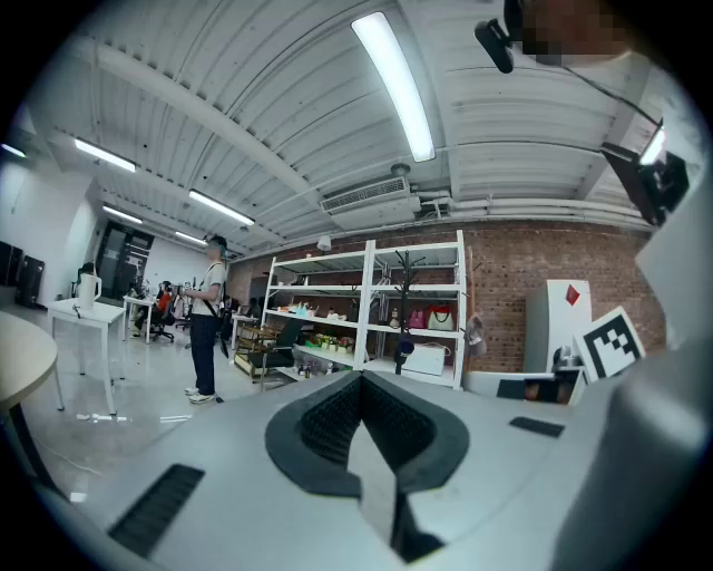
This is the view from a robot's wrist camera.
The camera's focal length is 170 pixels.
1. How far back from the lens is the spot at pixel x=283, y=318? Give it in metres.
3.404 m
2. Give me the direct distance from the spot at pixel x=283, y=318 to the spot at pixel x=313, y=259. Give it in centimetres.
175.8 cm
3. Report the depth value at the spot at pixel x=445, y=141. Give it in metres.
1.291 m
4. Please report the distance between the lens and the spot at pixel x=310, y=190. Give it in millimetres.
2057 mm
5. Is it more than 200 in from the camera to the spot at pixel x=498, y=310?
Nope
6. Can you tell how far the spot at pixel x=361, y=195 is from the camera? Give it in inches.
81.6 in
